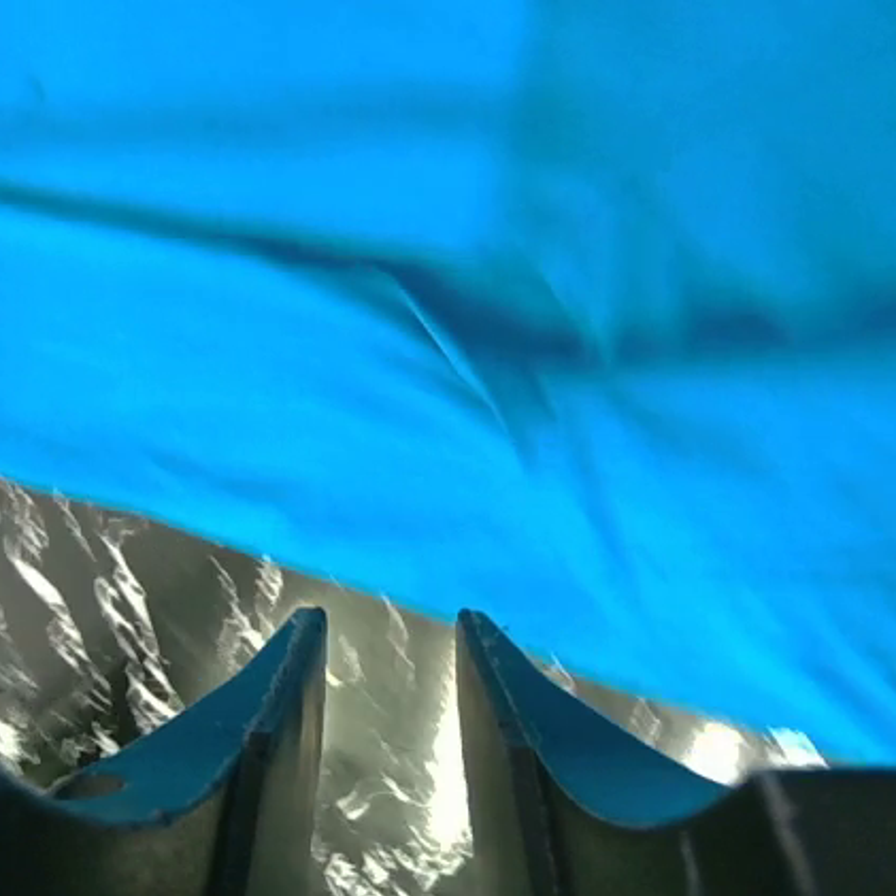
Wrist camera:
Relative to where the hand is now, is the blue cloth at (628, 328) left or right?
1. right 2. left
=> 1
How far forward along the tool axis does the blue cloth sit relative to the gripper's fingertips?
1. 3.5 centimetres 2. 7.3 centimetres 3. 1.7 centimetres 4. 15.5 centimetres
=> 2
